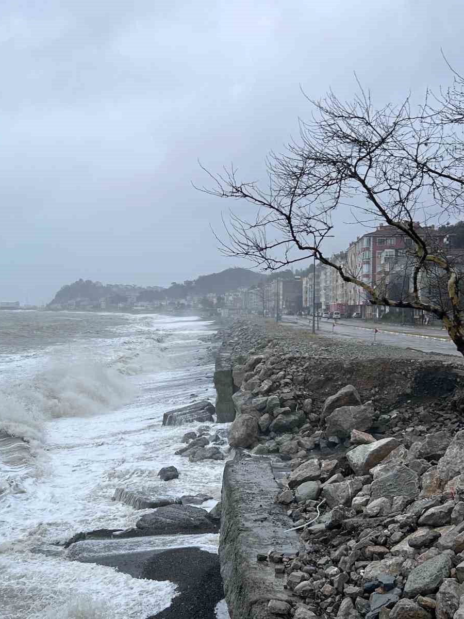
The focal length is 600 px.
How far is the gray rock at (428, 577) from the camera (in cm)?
385.0
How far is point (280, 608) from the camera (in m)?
4.31
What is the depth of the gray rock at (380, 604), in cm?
390.2
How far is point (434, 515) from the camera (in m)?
4.58
